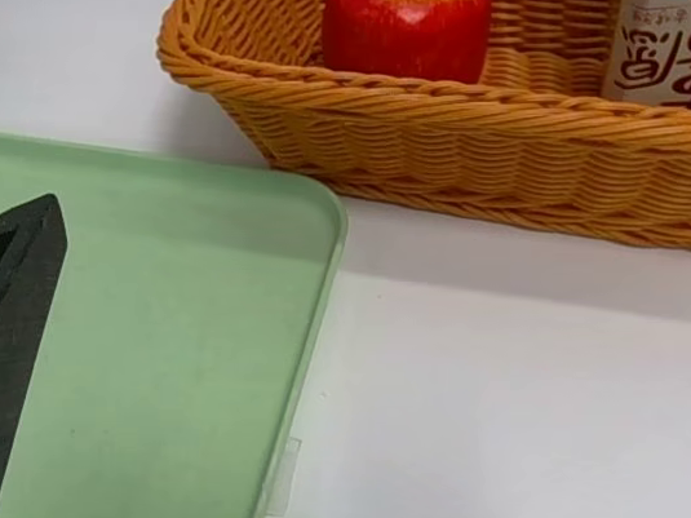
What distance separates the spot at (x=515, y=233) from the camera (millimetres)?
That's 399mm.

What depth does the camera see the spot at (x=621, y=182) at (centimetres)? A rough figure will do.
Approximately 34cm.

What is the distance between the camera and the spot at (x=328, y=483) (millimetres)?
It's about 303mm away.

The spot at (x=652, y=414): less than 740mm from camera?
Yep.

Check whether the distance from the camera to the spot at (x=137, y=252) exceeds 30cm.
Yep.

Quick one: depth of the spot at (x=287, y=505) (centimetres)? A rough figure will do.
Roughly 30cm.

